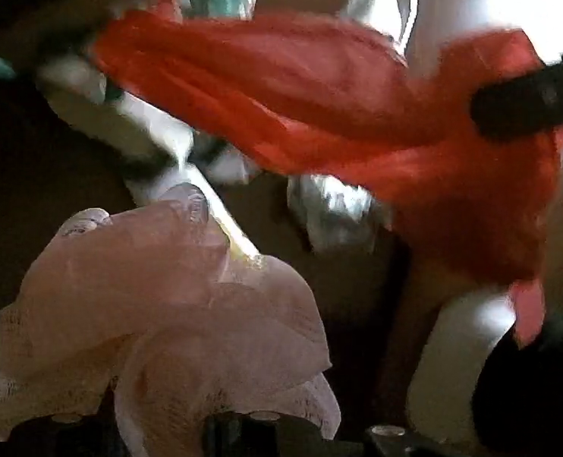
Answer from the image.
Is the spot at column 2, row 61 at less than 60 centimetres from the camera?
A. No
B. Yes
B
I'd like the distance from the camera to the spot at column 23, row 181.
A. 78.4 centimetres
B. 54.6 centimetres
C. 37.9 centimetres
C
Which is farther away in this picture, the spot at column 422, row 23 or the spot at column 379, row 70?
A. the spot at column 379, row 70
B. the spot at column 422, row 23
B
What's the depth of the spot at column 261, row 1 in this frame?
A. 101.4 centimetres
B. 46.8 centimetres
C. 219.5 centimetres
B
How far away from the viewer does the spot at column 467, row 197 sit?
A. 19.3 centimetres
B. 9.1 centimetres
A
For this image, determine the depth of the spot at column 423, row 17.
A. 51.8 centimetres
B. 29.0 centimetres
A
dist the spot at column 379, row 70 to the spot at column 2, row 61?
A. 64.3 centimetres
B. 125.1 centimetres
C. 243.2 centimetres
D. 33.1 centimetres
D
